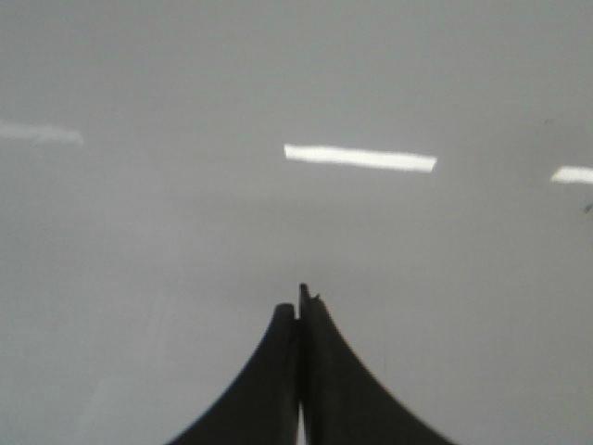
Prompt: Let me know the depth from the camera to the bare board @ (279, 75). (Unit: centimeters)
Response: about 41.0 cm

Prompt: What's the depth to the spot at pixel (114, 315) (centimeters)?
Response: about 43.8 cm

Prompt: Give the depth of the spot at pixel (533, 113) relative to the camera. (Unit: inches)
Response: about 15.6 in

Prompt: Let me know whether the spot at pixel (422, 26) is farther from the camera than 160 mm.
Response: yes

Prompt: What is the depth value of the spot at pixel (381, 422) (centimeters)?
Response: about 6.5 cm

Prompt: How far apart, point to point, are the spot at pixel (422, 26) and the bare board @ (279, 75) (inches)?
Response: about 5.1 in

